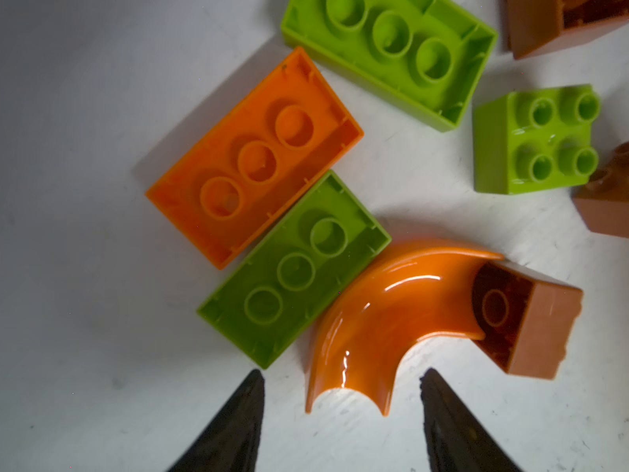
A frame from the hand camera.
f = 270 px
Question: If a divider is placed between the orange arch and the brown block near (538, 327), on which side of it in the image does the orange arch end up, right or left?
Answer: left

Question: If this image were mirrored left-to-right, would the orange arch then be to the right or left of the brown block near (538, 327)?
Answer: right

